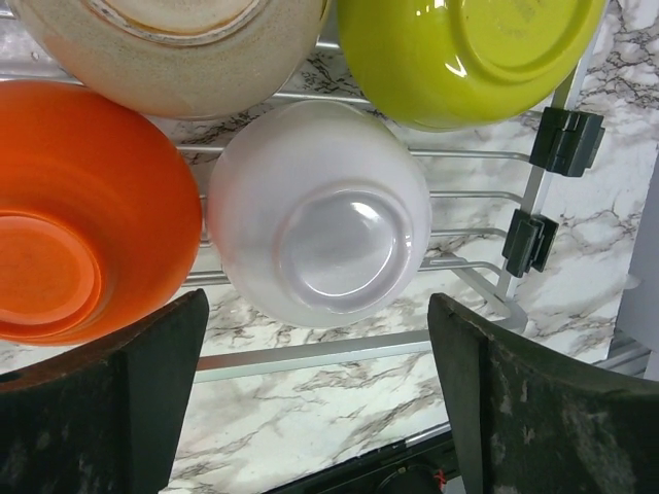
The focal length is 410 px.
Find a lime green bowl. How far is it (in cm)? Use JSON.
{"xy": [438, 64], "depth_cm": 14.7}
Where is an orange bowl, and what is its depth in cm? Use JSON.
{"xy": [101, 210], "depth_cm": 13.5}
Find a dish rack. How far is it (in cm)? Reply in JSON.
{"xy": [239, 364], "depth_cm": 17.8}
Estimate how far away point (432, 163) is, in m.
0.269
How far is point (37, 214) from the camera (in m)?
0.124
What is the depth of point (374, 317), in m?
0.316
